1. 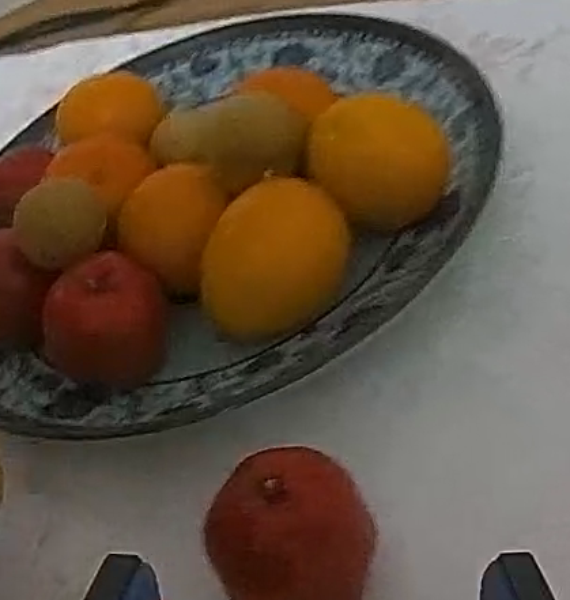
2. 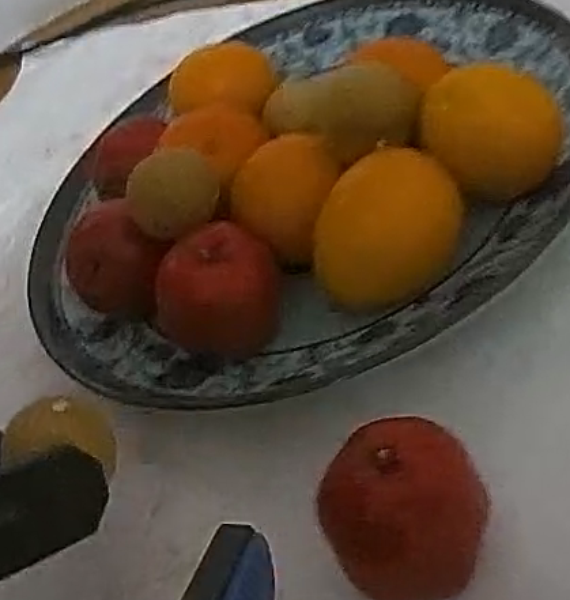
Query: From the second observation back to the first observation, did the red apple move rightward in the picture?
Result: no
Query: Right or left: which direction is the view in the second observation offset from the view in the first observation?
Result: left
